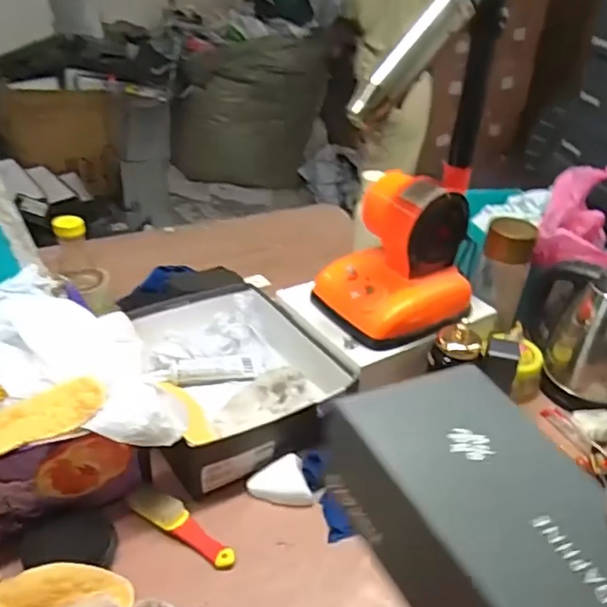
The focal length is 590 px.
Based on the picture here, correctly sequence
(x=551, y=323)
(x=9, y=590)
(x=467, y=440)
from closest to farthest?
(x=467, y=440)
(x=9, y=590)
(x=551, y=323)

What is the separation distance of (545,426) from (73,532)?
26.47 inches

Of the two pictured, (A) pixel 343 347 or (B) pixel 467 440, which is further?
(A) pixel 343 347

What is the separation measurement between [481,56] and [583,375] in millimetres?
505

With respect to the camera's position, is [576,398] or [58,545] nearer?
[58,545]

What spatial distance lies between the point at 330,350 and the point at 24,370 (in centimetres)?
39.0

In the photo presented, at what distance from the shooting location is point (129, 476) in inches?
28.17

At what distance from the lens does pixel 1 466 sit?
63.3 cm

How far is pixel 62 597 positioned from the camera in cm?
61.2

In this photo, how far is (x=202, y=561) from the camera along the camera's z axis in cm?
67.7

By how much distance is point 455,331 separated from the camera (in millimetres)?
838

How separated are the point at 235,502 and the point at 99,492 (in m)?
0.160

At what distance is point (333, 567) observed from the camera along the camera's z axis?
683 millimetres

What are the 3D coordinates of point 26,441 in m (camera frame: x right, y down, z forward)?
(-0.283, 0.144, 0.635)

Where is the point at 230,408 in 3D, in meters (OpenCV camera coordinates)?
(-0.104, 0.152, 0.858)

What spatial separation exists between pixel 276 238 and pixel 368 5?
59.17 inches

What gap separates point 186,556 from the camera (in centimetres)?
68.0

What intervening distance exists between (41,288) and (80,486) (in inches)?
11.85

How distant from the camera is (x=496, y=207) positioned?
1.251m

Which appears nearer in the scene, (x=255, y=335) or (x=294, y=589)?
(x=294, y=589)

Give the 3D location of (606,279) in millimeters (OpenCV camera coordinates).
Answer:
(458, -37, 858)

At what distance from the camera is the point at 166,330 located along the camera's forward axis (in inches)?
38.54

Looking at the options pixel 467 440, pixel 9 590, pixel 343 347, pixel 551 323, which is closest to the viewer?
pixel 467 440
